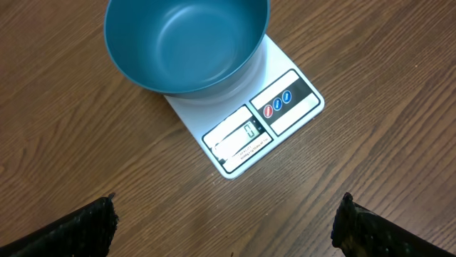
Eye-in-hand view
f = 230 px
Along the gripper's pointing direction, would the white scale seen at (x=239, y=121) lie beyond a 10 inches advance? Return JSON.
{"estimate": false}

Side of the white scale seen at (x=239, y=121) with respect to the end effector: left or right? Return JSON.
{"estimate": "right"}

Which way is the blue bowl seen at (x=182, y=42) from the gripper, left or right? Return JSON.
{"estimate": "left"}

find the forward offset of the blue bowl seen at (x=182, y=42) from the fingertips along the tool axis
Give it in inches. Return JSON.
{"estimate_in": 9.4}

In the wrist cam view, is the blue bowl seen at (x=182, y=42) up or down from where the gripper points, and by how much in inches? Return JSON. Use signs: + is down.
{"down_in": -1.7}

